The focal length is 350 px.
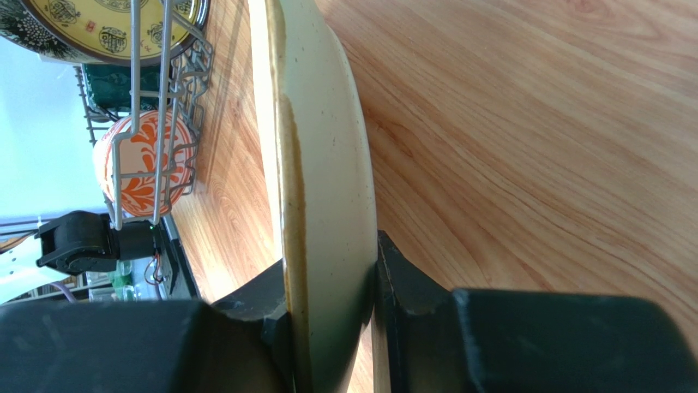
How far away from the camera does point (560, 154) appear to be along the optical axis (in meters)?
0.11

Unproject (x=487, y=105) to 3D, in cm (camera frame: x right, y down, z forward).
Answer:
(5.4, -3.4, 13.2)

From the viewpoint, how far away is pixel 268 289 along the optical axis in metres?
0.08

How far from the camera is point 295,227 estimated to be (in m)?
0.07

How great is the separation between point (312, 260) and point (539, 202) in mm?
88

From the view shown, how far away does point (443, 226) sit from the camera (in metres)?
0.15

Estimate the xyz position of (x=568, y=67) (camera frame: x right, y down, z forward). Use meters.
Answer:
(0.071, -0.040, 0.110)

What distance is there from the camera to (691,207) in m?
0.09

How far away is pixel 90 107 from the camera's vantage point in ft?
1.47

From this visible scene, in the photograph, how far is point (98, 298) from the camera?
902 millimetres

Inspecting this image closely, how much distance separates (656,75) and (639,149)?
2.0 centimetres

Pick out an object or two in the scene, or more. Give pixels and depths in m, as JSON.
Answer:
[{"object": "yellow-and-dark patterned plate", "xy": [98, 29], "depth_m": 0.330}]

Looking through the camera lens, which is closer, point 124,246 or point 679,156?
point 679,156

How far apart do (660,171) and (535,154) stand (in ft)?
0.11

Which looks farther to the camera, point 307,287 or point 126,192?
point 126,192

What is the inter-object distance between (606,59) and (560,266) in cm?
6.6

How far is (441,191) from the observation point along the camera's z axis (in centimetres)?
15.2
